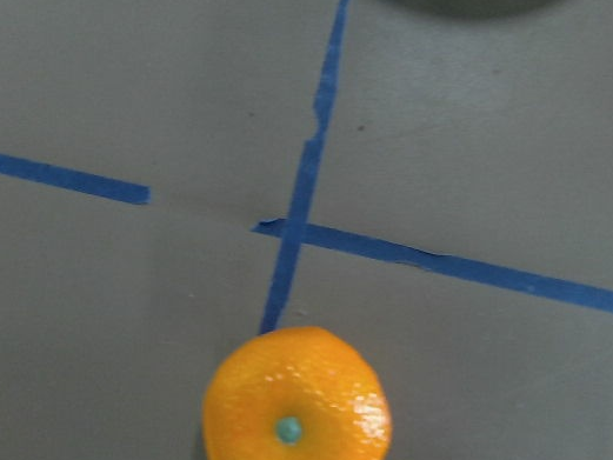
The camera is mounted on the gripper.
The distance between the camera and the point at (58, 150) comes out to 27 cm.
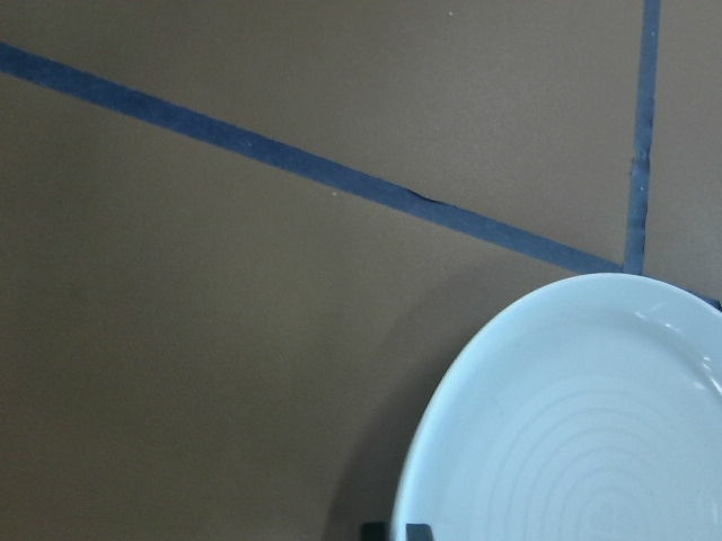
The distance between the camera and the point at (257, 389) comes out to 17 cm.
